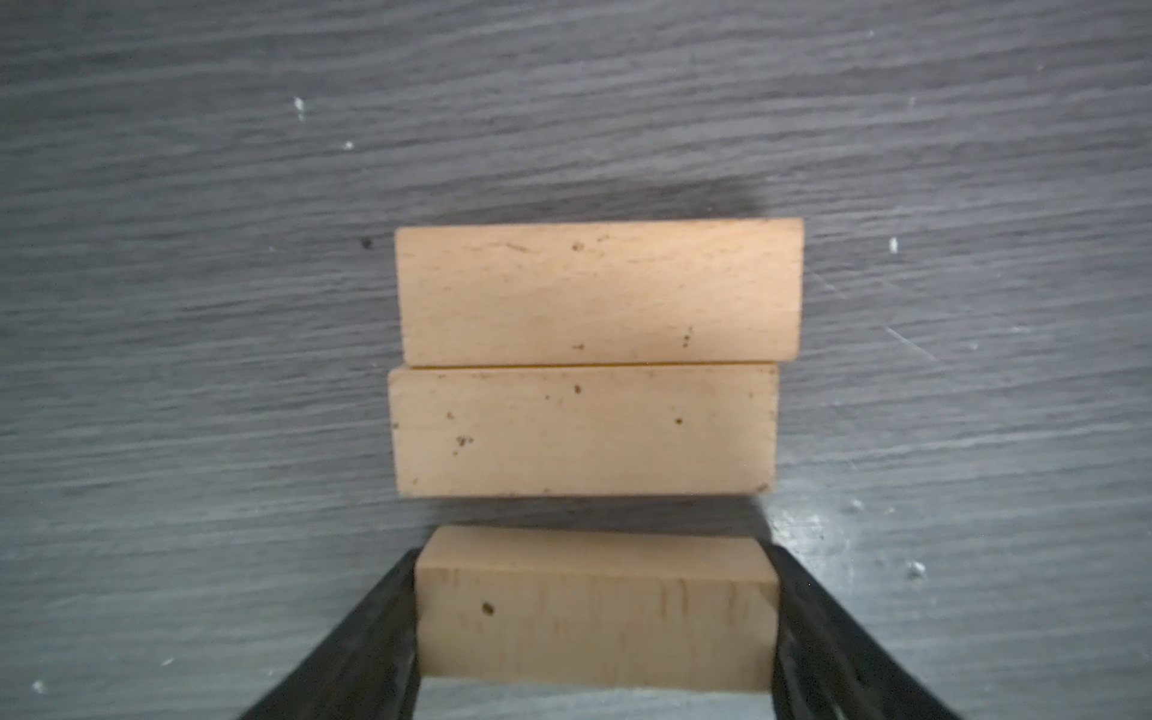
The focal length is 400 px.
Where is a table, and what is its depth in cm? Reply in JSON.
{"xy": [811, 535], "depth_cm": 9.4}
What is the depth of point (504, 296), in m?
0.074
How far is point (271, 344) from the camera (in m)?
0.092
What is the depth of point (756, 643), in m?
0.077
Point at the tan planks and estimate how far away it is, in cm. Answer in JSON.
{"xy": [595, 292], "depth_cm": 7.3}
